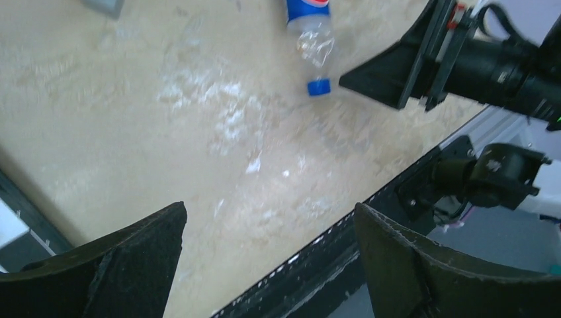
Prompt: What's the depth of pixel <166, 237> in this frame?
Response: 12.0 cm

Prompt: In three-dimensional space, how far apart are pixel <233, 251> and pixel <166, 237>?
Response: 26.6 cm

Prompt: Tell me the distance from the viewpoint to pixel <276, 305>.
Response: 39.4 cm

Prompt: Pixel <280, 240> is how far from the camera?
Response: 39.8 cm

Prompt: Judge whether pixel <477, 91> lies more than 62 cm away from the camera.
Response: no

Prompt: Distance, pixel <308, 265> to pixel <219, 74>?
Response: 29.1 cm

